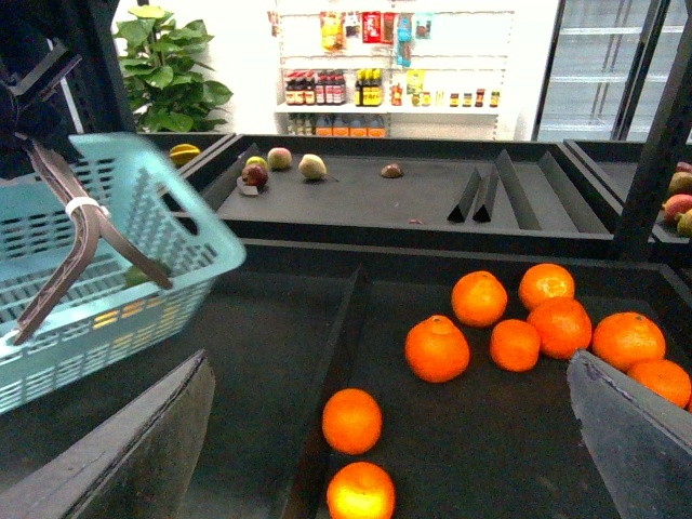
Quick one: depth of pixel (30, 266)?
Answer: around 63.8 cm
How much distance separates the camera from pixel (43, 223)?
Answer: around 62.6 cm
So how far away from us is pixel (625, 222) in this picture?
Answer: around 81.0 cm
